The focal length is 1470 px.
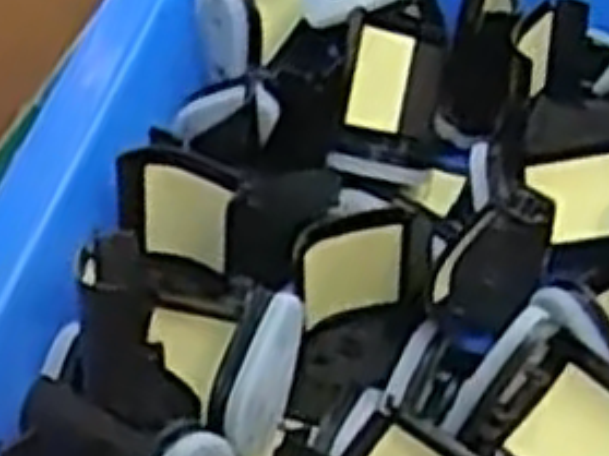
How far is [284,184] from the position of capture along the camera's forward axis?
343mm

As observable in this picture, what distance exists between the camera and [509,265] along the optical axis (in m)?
0.353

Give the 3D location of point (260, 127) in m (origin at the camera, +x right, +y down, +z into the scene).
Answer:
(-0.011, -0.026, 0.379)

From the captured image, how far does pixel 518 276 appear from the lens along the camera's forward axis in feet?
1.160

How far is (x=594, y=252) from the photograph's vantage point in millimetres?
357

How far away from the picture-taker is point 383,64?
0.374 m

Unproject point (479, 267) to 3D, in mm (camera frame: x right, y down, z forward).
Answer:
(42, 10, 353)

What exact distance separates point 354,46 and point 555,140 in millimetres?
59

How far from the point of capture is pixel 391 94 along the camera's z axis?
0.379 m

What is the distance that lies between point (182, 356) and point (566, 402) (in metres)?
0.087

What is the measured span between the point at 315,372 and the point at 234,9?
0.353ft

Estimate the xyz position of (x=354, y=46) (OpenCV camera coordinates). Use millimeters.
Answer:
(13, -46, 372)

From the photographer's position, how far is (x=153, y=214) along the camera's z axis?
35.1cm

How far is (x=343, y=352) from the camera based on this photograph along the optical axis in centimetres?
34.4

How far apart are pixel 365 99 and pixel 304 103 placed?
1.6cm

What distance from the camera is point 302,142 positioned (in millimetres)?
375
